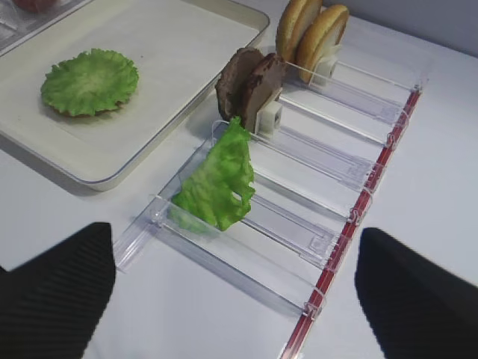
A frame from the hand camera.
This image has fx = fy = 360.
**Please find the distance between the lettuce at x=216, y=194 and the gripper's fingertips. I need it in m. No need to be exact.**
0.21 meters

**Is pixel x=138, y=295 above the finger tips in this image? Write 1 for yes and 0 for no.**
0

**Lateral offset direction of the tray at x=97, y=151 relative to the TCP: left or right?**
left

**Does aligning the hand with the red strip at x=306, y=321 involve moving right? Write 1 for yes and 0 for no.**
1

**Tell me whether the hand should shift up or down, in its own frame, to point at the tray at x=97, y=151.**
down

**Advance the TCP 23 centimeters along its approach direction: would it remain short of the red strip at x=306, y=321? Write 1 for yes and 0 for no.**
0

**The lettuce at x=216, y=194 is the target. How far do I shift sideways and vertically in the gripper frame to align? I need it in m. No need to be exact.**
0.02 meters to the left / 0.07 meters down

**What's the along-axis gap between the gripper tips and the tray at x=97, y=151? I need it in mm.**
285 millimeters

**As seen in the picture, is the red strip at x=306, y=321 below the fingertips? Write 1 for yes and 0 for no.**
1

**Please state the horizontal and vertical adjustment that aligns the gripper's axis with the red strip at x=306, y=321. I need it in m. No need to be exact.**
0.06 meters to the right / 0.17 meters down

